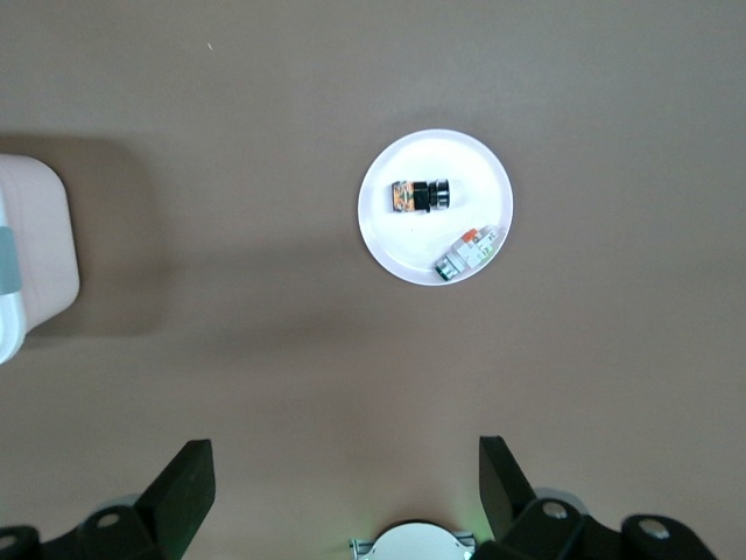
26 cm forward along the gripper axis — would that still leave it short of the white plate at [408, 242]?
[a] No [b] Yes
Answer: b
